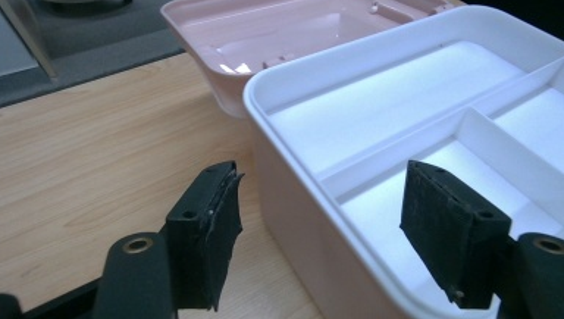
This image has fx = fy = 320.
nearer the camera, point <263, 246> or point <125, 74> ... point <263, 246>
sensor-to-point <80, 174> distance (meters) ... 0.293
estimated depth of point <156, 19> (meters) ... 1.563
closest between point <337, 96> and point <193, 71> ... point <337, 96>
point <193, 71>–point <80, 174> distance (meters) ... 0.174
